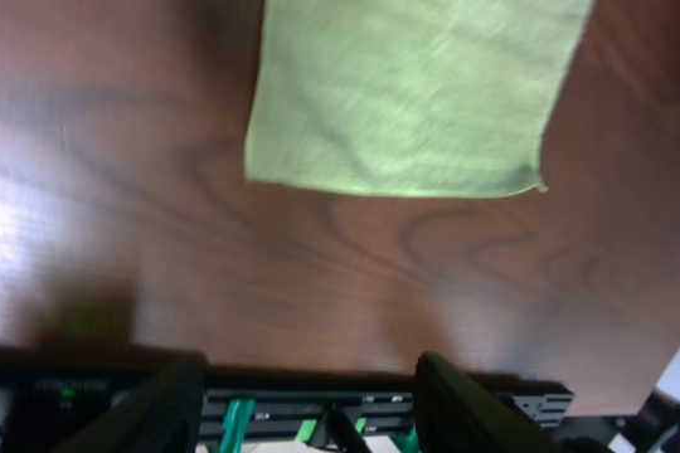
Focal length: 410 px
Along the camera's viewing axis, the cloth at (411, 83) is 32.5 centimeters out.
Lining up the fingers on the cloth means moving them 8.9 centimeters right and 3.2 centimeters up.
